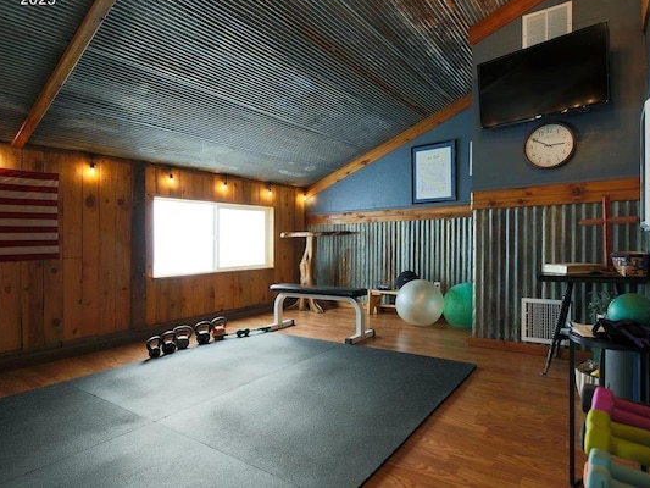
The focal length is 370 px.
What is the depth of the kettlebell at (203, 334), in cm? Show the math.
Opposite edges: (202, 320), (202, 344)
Real size: about 28.9 cm
Size in pixels = 344 - 320 = 24 px
Distance from the camera = focal length * real size / size in pixels = 370 * 28.9 / 24 = 445.5 cm
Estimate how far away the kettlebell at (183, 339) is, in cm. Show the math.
Opposite edges: (183, 324), (183, 349)
Real size: about 28.3 cm
Size in pixels = 349 - 324 = 25 px
Distance from the camera = focal length * real size / size in pixels = 370 * 28.3 / 25 = 418.8 cm
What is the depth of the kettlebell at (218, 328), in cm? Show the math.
Opposite edges: (218, 316), (219, 340)
Real size: about 30.9 cm
Size in pixels = sqrt((219 - 218)^2 + (340 - 316)^2) = 24 px
Distance from the camera = focal length * real size / size in pixels = 370 * 30.9 / 24 = 476.4 cm
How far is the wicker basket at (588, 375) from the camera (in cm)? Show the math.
Opposite edges: (580, 362), (581, 396)
Real size: about 25.7 cm
Size in pixels = sqrt((581 - 580)^2 + (396 - 362)^2) = 34 px
Distance from the camera = focal length * real size / size in pixels = 370 * 25.7 / 34 = 279.7 cm
